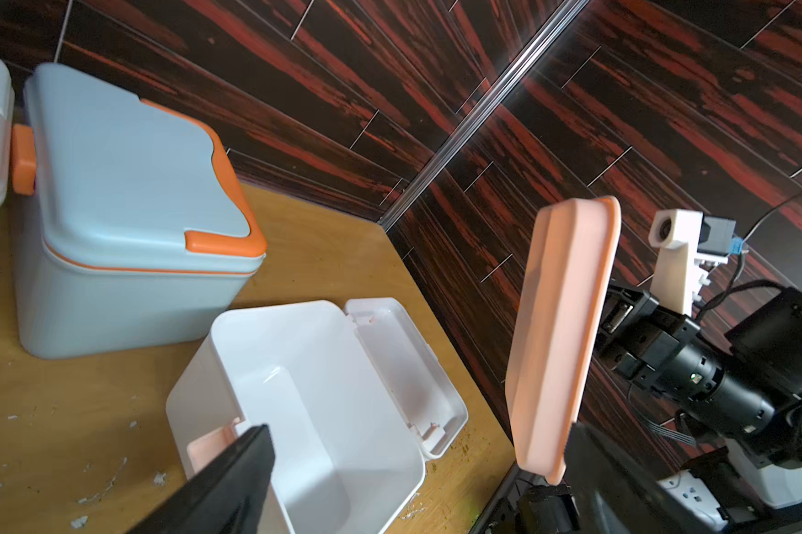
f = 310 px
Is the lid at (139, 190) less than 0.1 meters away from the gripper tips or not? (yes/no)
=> no
